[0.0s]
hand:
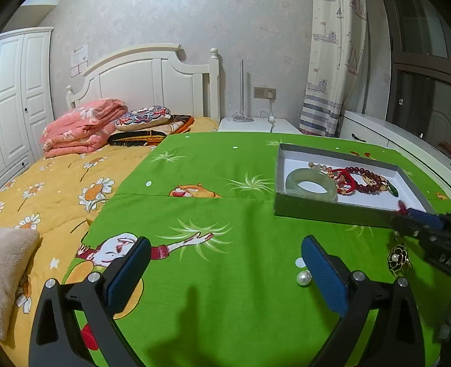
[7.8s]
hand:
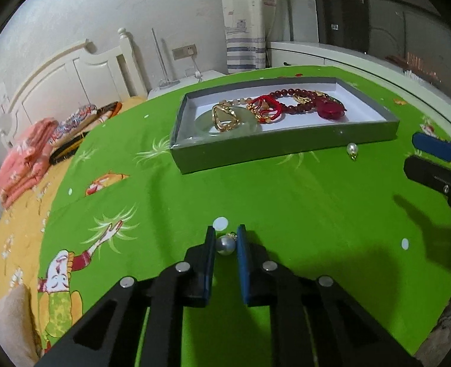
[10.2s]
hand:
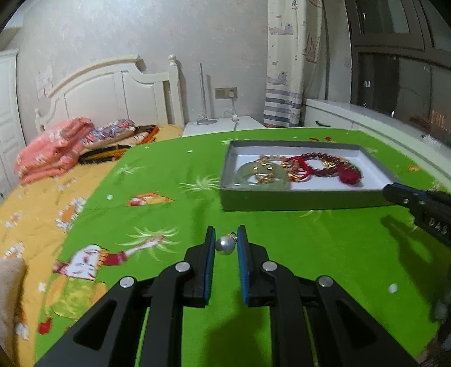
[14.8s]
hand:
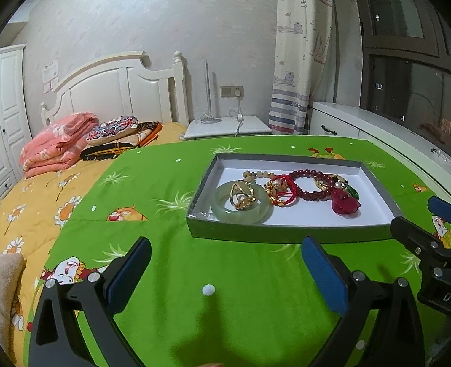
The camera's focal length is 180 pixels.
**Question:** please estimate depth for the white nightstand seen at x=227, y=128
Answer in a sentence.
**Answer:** I'd estimate 1.113 m.

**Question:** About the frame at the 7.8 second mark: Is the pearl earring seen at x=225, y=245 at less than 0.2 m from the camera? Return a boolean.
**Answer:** True

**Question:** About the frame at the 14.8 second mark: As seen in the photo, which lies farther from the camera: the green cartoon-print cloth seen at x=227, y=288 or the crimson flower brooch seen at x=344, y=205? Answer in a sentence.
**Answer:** The farther one is the crimson flower brooch.

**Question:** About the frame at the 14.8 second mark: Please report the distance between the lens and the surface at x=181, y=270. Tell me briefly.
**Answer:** Maybe 0.174 m.

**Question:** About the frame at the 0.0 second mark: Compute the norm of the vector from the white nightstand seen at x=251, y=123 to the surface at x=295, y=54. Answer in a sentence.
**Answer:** That's roughly 0.713 m.

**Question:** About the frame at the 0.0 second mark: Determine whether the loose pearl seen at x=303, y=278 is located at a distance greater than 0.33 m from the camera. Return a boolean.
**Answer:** False

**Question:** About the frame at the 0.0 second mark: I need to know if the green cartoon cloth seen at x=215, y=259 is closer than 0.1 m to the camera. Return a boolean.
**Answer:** False

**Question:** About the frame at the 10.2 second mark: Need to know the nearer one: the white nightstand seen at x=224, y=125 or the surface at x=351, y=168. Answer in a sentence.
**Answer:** It looks like the surface at x=351, y=168 is nearer.

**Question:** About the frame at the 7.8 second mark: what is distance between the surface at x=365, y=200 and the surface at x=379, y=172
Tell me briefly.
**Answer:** About 0.049 m apart.

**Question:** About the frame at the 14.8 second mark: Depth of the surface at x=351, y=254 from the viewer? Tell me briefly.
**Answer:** Approximately 0.168 m.

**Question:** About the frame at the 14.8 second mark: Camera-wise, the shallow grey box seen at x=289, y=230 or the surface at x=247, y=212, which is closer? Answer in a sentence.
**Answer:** The shallow grey box seen at x=289, y=230 is closest.

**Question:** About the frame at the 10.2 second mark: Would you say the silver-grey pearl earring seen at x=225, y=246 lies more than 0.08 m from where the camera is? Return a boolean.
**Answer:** True

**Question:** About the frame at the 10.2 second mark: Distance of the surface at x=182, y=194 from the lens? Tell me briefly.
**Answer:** Roughly 0.266 m from the viewpoint.

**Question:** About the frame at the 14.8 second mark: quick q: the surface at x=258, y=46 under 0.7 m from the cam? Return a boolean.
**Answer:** False

